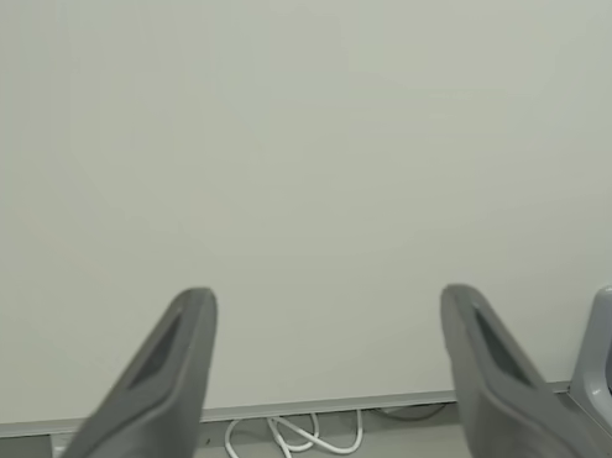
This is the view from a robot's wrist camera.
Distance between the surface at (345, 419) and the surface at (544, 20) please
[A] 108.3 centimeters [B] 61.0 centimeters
[B] 61.0 centimeters
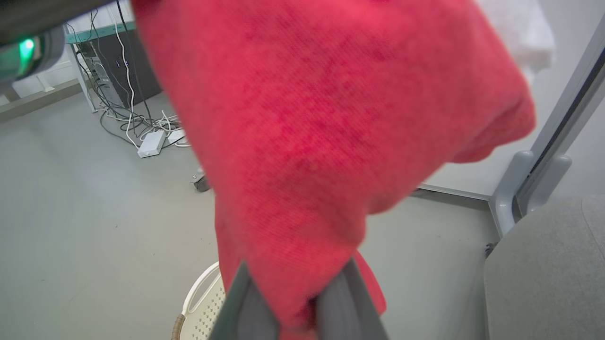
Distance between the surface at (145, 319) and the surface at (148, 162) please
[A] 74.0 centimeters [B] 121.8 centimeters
[A] 74.0 centimeters
